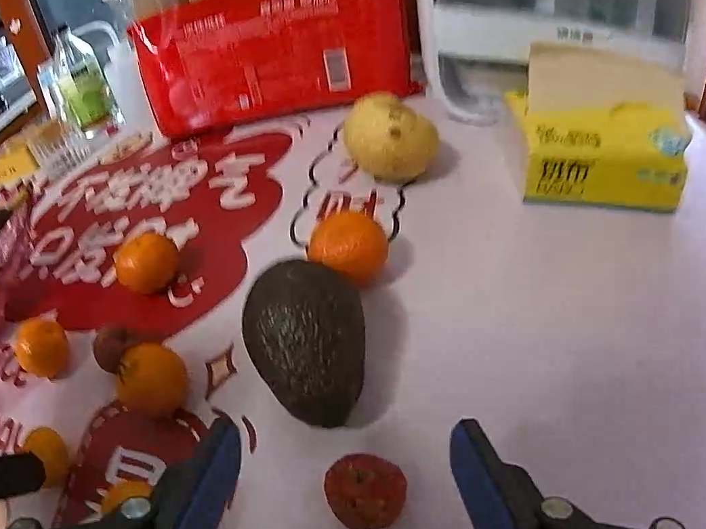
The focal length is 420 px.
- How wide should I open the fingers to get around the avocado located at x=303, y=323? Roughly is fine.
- I'd say 5 cm.
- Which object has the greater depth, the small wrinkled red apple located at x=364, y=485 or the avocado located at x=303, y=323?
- The avocado is more distant.
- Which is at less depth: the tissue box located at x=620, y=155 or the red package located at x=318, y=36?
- The tissue box is closer to the camera.
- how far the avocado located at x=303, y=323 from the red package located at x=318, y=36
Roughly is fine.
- Just about 32 cm.
